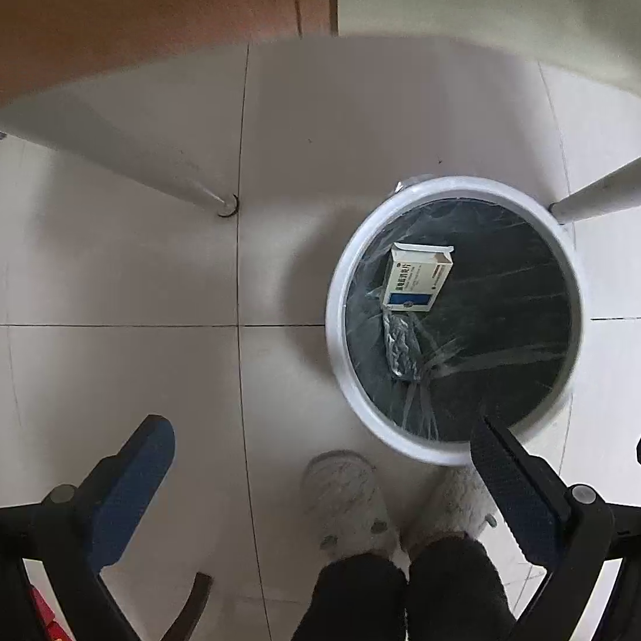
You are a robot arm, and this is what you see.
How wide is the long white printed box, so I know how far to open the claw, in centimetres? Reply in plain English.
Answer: Somewhere near 7.9 centimetres.
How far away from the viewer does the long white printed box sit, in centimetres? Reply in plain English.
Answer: Roughly 44.3 centimetres.
